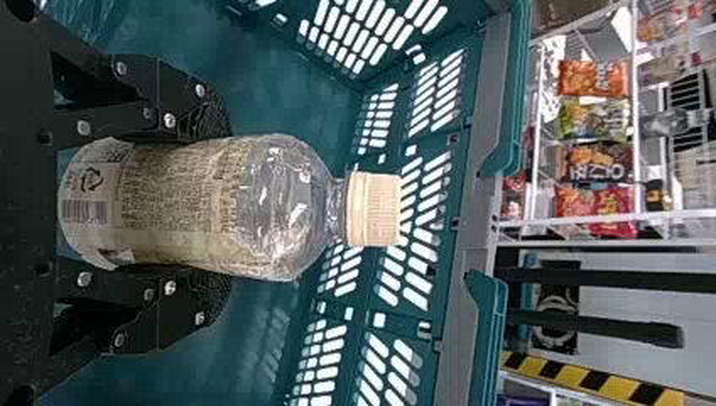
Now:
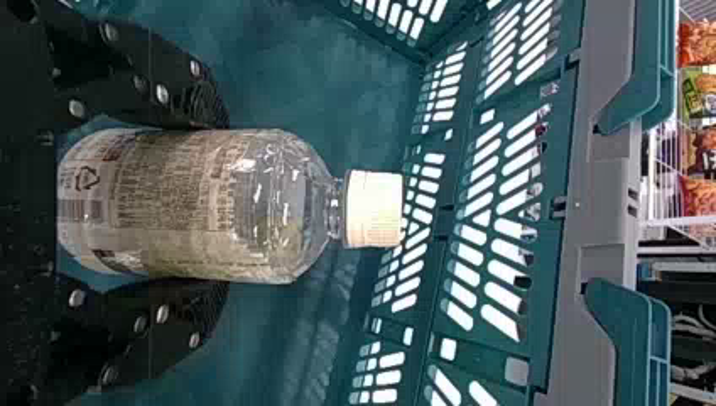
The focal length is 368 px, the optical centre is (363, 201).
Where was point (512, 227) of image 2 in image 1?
[425, 234]
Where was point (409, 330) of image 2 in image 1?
[349, 309]
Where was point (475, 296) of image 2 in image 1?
[399, 282]
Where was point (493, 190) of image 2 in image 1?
[414, 207]
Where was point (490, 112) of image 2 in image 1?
[413, 147]
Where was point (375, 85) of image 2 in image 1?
[322, 109]
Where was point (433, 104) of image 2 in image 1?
[369, 131]
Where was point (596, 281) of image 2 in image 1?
[472, 271]
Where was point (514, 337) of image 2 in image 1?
[424, 308]
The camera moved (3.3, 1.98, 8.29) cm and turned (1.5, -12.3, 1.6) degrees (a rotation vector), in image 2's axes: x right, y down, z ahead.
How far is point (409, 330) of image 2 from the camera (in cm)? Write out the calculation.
Match in image 1: (349, 309)
Lens distortion: small
Without the rotation = (349, 309) rotated by (-1.5, 12.3, -1.6) degrees = (432, 321)
Shift in x = 432 - 409 = 23 px
Pixels from centre = 432 - 363 = 69 px
Depth = (focal length * move right - pixels from centre * move ahead) / shift = (368 * 3.3 - 69 * 8.29) / 23 = (1214.4 - 572.01) / 23 = 642.39 / 23 = 27.9 cm
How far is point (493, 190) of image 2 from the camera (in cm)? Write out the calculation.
Match in image 1: (414, 207)
Lens distortion: small
Without the rotation = (414, 207) rotated by (-1.5, 12.3, -1.6) degrees = (499, 215)
Shift in y = 215 - 190 = 25 px
Pixels from centre = 215 - 201 = 14 px
Depth = (focal length * move down - pixels from centre * move ahead) / shift = (368 * 1.98 - 14 * 8.29) / 25 = (728.64 - 116.06) / 25 = 612.58 / 25 = 24.5 cm
